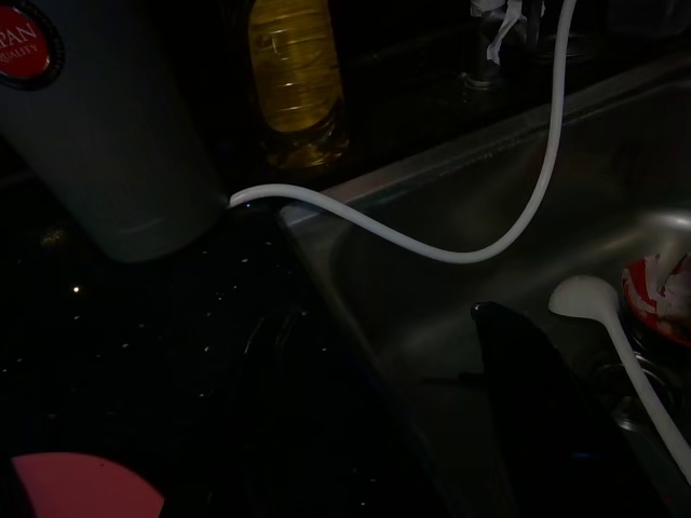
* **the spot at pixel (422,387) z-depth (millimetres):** 453
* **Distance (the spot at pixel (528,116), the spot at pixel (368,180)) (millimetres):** 189
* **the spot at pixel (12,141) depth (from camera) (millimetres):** 290
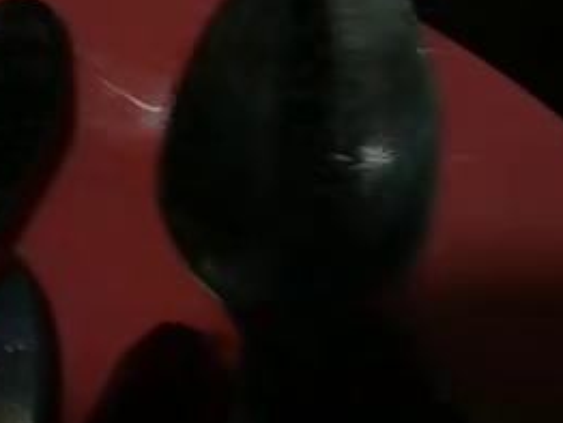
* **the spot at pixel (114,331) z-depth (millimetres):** 105
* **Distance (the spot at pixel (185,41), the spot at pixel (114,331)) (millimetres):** 44
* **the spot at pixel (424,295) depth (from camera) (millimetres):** 115
